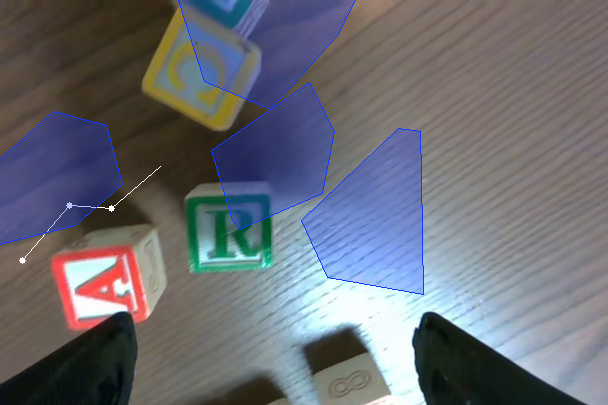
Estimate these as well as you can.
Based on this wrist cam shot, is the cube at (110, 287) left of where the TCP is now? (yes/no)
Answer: Yes
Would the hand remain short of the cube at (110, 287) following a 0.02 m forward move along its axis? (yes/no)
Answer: Yes
